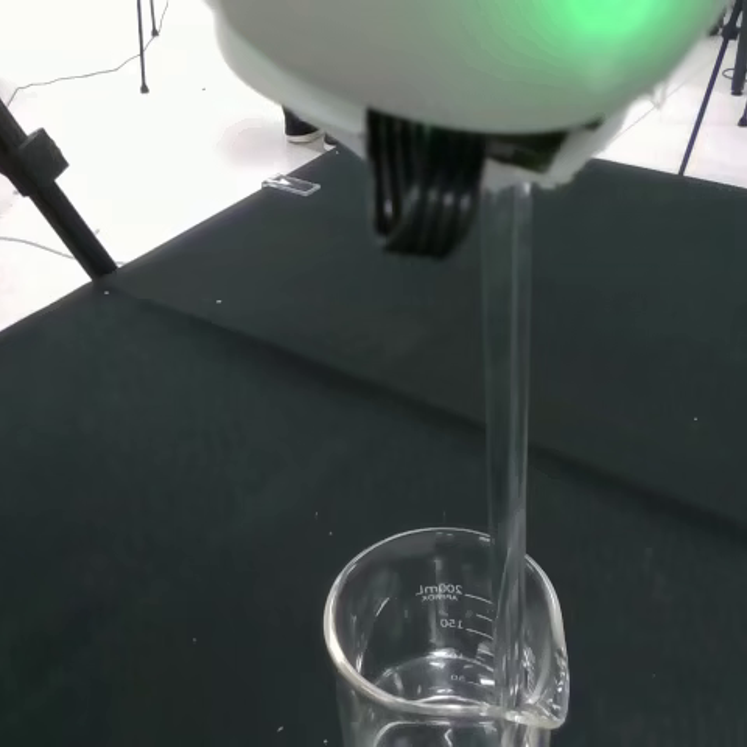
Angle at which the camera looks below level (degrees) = 35
